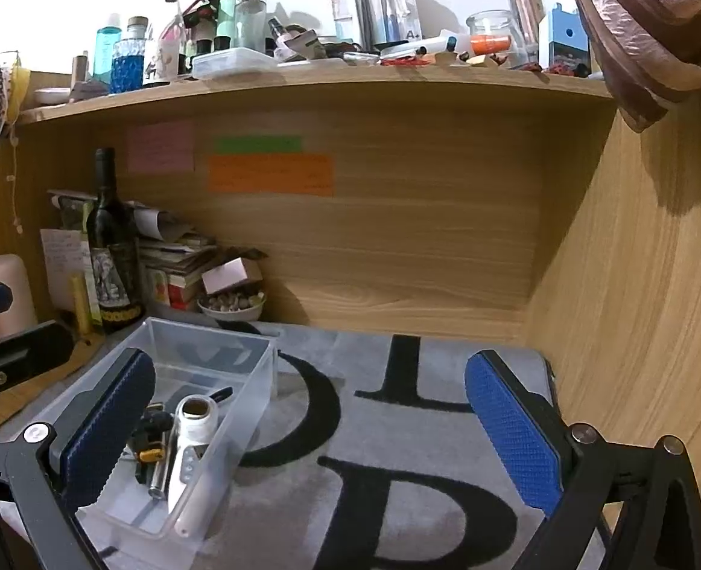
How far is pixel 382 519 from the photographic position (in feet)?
0.864

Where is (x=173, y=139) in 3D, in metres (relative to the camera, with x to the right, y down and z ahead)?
(-0.297, -0.245, 0.543)

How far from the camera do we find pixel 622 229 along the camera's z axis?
271 millimetres

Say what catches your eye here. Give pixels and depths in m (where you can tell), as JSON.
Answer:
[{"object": "wooden wall", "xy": [680, 334]}, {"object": "bin", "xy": [252, 394], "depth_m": 0.331}]

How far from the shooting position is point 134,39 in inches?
13.11

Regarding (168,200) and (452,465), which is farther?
(168,200)

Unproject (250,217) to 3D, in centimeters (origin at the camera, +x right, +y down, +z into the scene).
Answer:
(-16.0, -10.8, 57.4)

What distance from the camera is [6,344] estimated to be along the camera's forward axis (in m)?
0.089

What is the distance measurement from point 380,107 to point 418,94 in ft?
0.448

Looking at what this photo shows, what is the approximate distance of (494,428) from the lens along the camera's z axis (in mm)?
94

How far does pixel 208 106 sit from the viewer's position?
414 millimetres

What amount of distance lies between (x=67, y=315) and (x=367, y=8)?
695mm

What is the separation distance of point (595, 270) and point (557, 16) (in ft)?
0.893

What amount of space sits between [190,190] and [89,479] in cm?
59.0

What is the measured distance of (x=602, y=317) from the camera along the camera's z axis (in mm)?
304

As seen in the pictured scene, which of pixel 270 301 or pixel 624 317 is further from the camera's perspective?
pixel 270 301

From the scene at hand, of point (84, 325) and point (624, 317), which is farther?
point (84, 325)

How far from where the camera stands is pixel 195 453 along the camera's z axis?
0.285m
